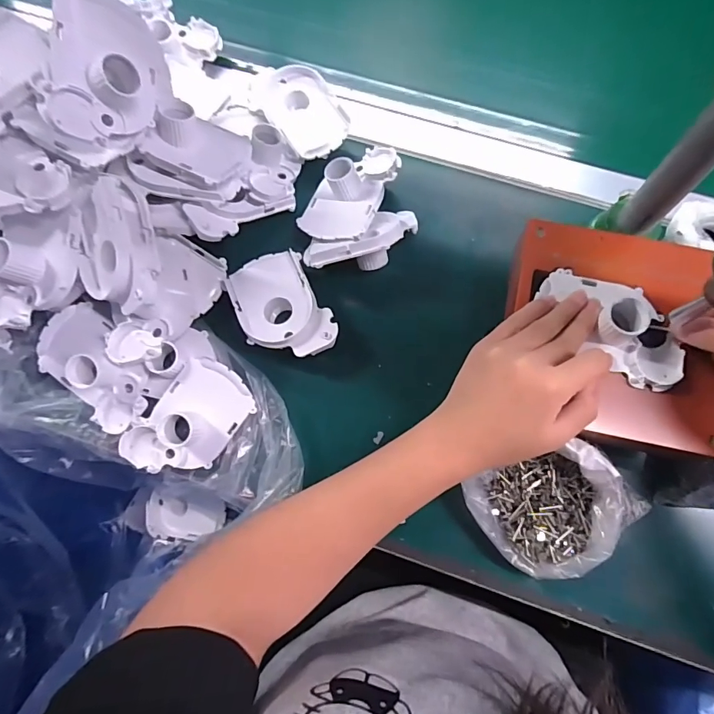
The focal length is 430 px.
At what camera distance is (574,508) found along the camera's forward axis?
30.7 cm

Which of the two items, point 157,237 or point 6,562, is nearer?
point 157,237

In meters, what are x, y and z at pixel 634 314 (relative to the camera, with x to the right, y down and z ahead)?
(0.183, -0.028, 0.272)

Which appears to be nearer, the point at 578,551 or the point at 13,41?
the point at 578,551

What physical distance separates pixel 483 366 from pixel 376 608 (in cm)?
28.8

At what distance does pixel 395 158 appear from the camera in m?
0.392

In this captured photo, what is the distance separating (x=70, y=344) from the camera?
14.80 inches

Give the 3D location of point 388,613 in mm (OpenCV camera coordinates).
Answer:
(32, 248, 414)

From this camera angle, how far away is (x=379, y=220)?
1.274 feet

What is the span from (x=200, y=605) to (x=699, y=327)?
351 millimetres

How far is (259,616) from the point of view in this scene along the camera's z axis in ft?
0.932

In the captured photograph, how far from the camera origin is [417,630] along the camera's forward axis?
35.9 centimetres

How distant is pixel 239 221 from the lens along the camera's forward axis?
38.5 cm

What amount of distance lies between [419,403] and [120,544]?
64.7 centimetres

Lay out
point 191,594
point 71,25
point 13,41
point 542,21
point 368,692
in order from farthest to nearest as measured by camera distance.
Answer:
point 542,21
point 13,41
point 71,25
point 191,594
point 368,692

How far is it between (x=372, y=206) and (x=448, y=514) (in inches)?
10.64

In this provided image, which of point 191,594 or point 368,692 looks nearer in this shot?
point 368,692

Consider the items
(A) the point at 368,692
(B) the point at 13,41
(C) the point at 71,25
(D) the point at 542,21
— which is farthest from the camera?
(D) the point at 542,21

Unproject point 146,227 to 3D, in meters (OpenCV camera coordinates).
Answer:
(-0.164, -0.101, 0.359)

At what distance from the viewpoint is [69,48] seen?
0.312 metres

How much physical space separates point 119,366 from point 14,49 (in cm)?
23.8

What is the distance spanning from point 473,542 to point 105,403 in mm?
318

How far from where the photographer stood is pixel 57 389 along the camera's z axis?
1.294 ft
